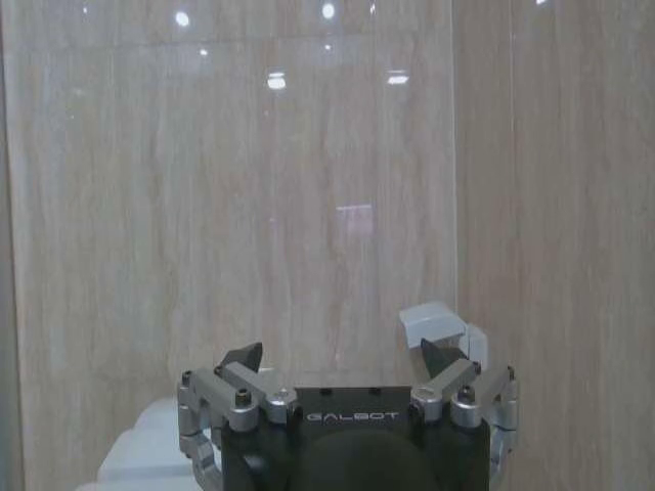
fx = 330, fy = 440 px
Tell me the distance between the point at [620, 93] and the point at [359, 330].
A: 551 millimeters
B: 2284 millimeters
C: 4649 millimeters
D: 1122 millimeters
A
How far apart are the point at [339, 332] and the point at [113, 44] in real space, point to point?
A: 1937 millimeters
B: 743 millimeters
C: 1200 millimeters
B
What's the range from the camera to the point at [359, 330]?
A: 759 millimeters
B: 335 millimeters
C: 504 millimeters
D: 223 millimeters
A
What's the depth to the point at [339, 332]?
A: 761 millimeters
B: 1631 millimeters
A
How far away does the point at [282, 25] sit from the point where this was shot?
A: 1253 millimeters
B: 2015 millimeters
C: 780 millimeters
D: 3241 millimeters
C
